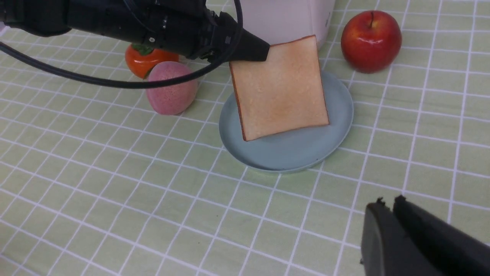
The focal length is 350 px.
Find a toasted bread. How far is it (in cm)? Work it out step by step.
Location: (278, 85)
Edges: (235, 96), (321, 80)
Size in pixels = √((321 - 235)² + (96 - 80)²) = 87 px
Physical size ≈ 10.8 cm
Distance from the camera = focal length × physical size / size in pixels = 350 × 10.8 / 87 = 43.4 cm
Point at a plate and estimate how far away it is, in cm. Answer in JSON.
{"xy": [288, 151], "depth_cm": 45.8}
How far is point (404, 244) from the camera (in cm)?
8.6
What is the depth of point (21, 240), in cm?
49.5
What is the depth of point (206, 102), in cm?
55.7
